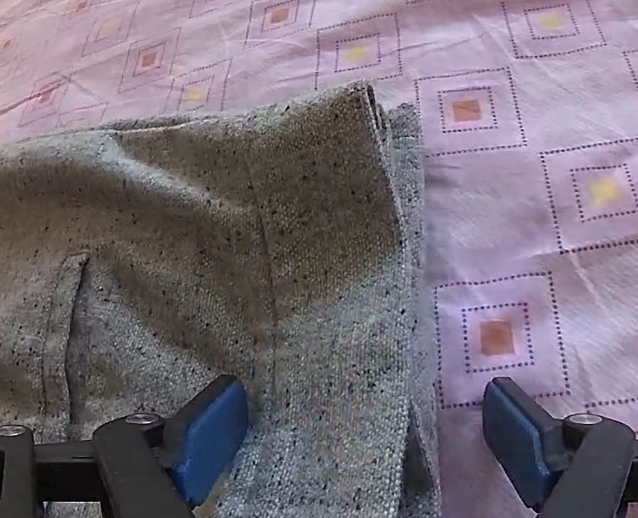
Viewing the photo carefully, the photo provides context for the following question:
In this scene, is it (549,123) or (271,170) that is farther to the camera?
(549,123)

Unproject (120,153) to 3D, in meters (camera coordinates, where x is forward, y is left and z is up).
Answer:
(0.179, 0.062, 0.032)

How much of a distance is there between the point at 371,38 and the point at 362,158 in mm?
116

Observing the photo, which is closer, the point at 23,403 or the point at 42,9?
the point at 23,403

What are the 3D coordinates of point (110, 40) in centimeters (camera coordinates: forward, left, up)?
(33.7, 12.9, 13.2)

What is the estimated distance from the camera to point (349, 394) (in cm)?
13.5

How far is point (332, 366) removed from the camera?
14.0 cm

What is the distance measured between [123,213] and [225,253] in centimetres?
3.7

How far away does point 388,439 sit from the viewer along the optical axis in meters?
0.127

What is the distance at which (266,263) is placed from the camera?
0.514 feet

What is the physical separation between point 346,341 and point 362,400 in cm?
1.5

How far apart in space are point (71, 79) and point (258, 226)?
24.2cm

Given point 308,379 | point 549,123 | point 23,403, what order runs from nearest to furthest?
point 308,379, point 23,403, point 549,123

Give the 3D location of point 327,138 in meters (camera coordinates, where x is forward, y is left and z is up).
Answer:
(0.153, -0.002, 0.031)

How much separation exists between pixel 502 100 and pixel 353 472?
5.50 inches

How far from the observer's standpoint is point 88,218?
17.8cm

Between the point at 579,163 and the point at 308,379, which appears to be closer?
the point at 308,379

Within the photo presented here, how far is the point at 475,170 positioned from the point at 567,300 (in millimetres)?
55

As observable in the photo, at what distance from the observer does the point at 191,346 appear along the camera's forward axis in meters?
0.160

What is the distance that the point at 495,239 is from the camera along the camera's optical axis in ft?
0.577

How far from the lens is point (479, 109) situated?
0.203m

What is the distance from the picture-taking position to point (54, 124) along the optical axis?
0.316m

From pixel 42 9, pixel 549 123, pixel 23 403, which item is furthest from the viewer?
pixel 42 9
